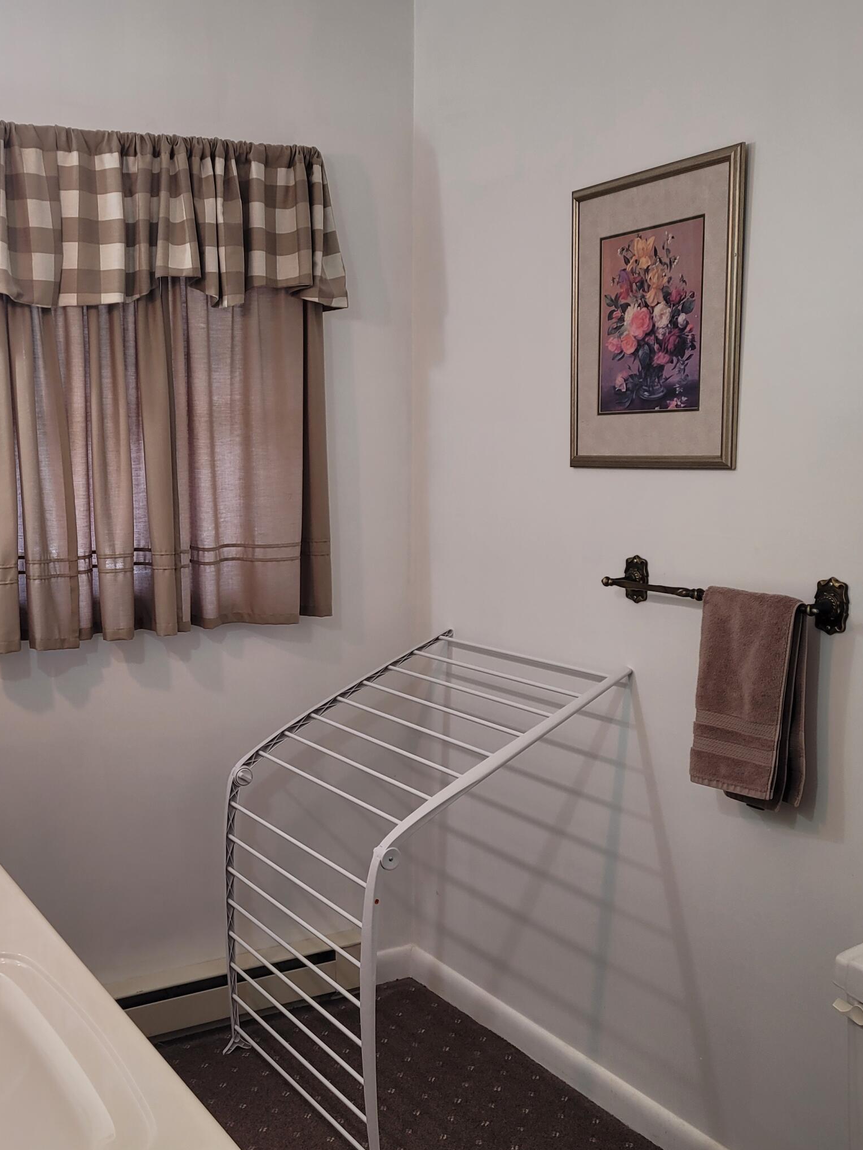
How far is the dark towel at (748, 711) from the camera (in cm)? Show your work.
Opposite edges: (762, 593), (744, 802)
Physical span ≈ 35.3 cm
Apparent span = √((762 - 744)² + (802 - 593)²) = 210 px
Focal length ≈ 1270 px
Distance from the camera = focal length × physical span / apparent span = 1270 × 35.3 / 210 = 213.5 cm
